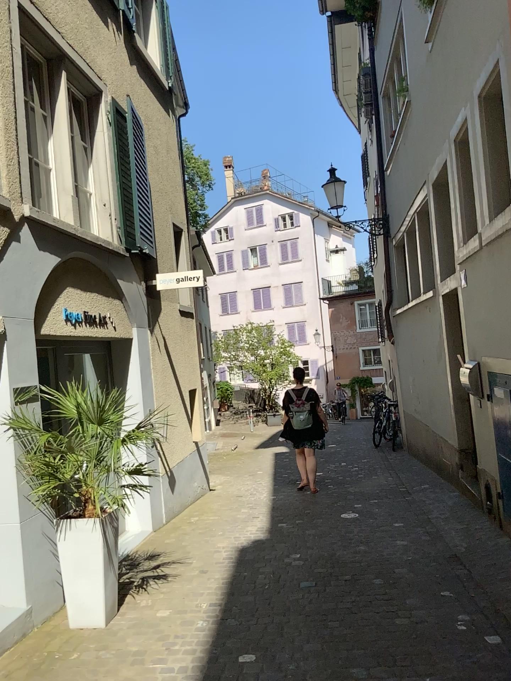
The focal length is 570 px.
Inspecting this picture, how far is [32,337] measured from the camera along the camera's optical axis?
395 centimetres

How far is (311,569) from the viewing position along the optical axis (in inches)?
171

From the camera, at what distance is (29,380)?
155 inches

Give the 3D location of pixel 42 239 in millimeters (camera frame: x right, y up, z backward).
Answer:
(-1615, 748, -4277)

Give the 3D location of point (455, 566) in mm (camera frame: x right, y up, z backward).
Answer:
(1462, -1680, -4172)

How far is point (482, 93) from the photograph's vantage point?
14.1 feet

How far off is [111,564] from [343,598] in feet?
5.09

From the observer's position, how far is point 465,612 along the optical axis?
342cm

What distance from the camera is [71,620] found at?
3.70m

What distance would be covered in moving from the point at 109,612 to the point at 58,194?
3.18m

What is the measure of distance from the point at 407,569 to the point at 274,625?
4.19 feet

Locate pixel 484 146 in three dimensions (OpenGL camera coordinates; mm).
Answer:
(1726, 1457, -4293)

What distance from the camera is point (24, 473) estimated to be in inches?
149

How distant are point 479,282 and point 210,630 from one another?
3309 millimetres

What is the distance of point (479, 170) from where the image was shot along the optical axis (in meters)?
4.44

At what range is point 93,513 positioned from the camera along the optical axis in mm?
3754
